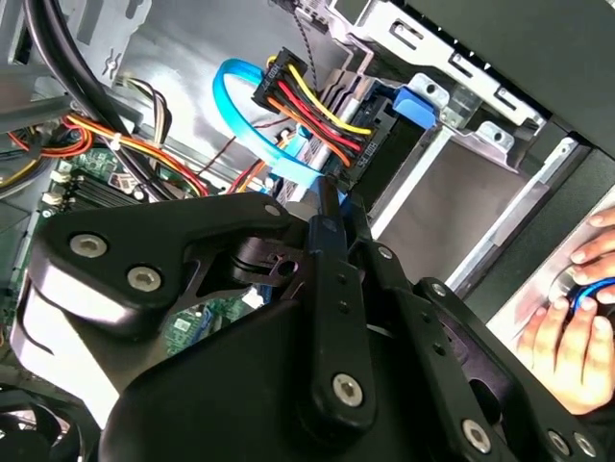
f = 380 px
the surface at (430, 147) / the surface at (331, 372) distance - 12.4 centimeters
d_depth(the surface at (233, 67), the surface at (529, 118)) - 3.4 centimeters
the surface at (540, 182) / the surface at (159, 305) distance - 15.5 centimeters
